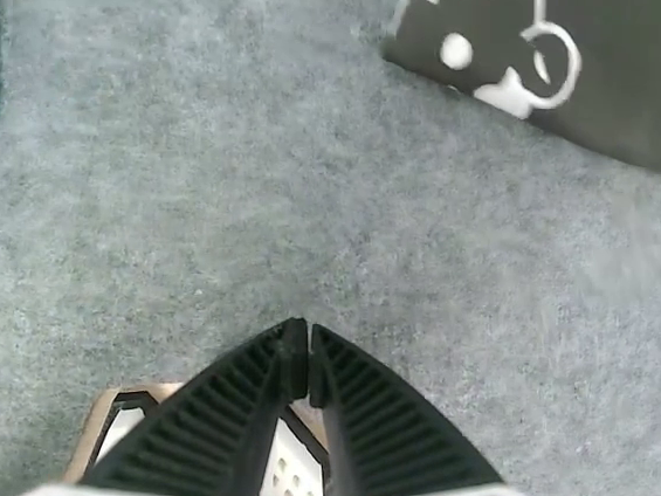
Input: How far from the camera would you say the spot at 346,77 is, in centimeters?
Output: 20.5 centimeters
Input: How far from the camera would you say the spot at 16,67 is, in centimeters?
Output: 20.0 centimeters
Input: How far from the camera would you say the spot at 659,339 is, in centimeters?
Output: 24.2 centimeters
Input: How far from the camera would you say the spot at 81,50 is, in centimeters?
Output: 19.9 centimeters
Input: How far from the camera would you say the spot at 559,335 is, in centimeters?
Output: 23.9 centimeters
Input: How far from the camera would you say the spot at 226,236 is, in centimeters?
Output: 22.1 centimeters
